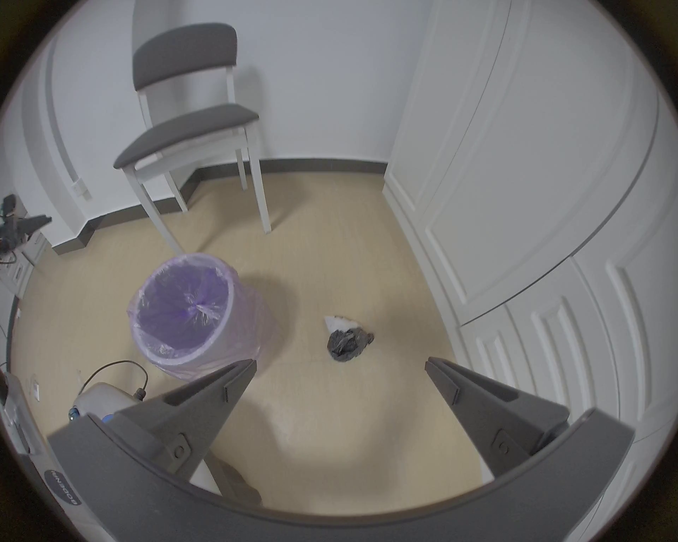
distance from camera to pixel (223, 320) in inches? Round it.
The depth is 10 inches.
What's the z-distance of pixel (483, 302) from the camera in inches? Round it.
I'd say 15 inches.
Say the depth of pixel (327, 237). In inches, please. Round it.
The depth is 28 inches.
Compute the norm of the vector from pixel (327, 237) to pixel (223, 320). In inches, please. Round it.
The distance is about 20 inches.
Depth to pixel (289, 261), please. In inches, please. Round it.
It's 25 inches away.
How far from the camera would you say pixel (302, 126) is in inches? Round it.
Pixel (302, 126) sits about 30 inches away.
